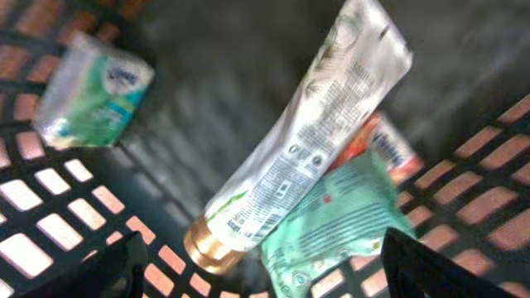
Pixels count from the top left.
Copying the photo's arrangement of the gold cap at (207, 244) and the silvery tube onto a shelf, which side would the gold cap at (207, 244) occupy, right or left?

Left

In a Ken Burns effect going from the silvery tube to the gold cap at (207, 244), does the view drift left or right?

Left

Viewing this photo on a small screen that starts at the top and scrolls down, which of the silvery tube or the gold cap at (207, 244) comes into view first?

The silvery tube

